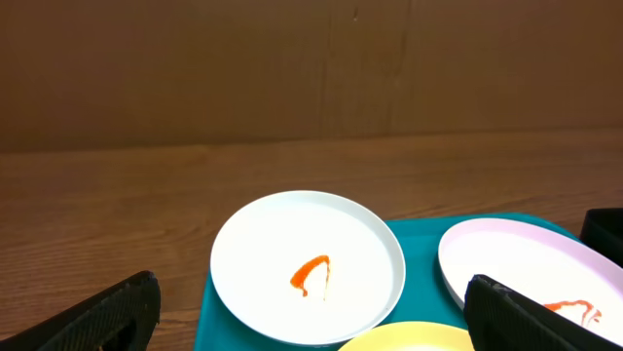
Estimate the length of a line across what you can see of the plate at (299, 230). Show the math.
Actual span ≈ 18.1 cm
Edges: (210, 268), (404, 268)
Span in the image = 404 - 210 = 194 px
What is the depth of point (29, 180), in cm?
46.6
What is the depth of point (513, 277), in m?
0.32
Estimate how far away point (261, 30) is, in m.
0.52
